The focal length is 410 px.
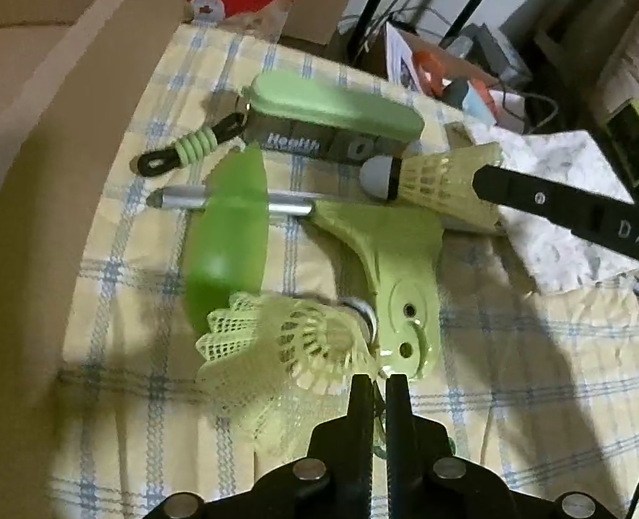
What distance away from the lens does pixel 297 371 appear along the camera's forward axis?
162 millimetres

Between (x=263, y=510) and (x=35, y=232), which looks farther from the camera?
(x=35, y=232)

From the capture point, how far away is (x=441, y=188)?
0.728ft

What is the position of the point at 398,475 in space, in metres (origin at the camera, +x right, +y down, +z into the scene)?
(0.016, 0.046, 0.078)

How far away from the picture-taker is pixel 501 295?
24.1 centimetres

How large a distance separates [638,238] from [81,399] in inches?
8.33

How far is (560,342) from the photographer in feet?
0.786

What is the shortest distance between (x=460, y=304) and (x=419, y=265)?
4.5cm

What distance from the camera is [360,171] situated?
24.7cm

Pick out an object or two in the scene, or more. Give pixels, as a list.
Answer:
- cardboard box (11, 132)

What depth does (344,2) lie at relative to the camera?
570mm

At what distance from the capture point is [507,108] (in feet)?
2.303

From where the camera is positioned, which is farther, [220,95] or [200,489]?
[220,95]

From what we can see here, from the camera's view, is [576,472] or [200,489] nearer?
[200,489]

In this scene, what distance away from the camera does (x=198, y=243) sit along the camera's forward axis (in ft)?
0.593

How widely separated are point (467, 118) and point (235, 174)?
230 millimetres

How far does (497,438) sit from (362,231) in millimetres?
130

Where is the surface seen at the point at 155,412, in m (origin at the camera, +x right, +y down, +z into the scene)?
(-0.066, 0.058, 0.146)
